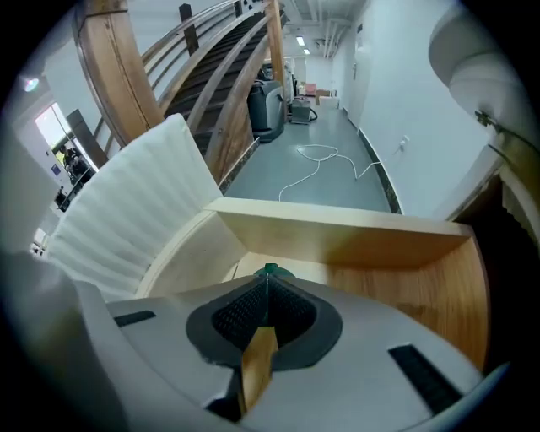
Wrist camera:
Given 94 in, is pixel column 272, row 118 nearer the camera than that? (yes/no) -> yes
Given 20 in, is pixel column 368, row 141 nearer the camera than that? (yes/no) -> no
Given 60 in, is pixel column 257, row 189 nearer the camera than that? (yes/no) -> yes
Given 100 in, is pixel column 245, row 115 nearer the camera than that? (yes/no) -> yes
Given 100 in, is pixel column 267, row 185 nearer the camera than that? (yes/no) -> yes
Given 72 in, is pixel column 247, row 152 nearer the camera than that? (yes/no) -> yes
